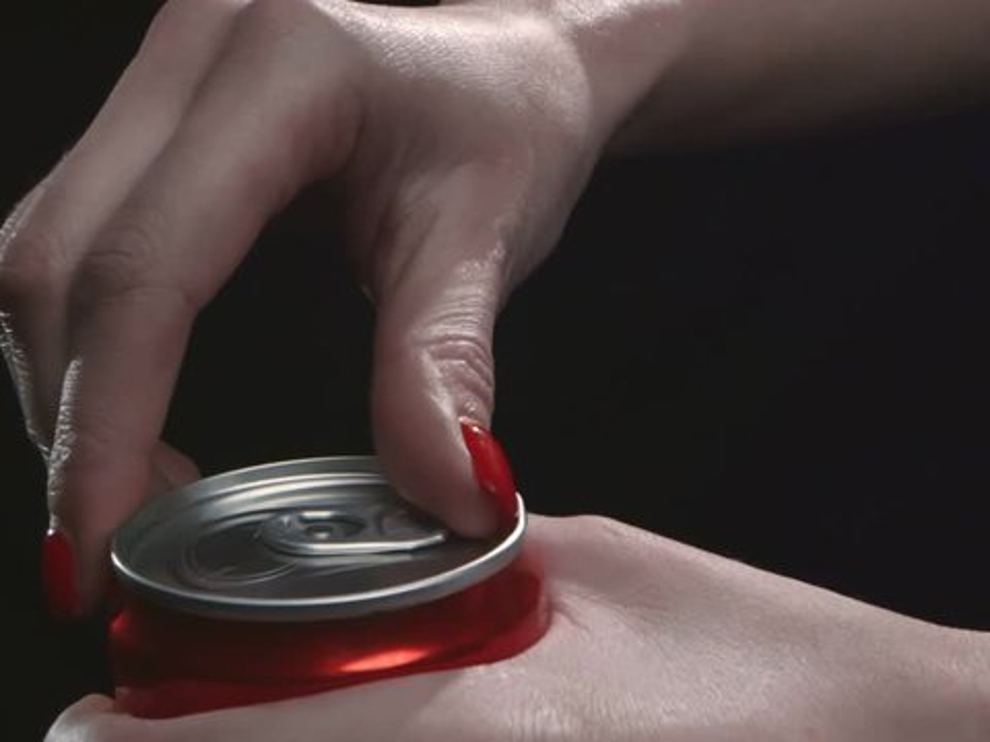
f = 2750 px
<question>At what distance from the camera does the can's red body appear, in inches? Use a full sentence.</question>
<answer>The can's red body is at a depth of 13.7 in.</answer>
<question>At what distance from the camera does the can rim appear, in inches? Use a full sentence.</question>
<answer>The can rim is at a depth of 13.6 in.</answer>
<question>At what distance from the camera does the can lid appear, in inches? Use a full sentence.</question>
<answer>The can lid is at a depth of 14.7 in.</answer>
<question>At what distance from the camera does the pull tab appear, in inches? Use a full sentence.</question>
<answer>The pull tab is at a depth of 15.0 in.</answer>
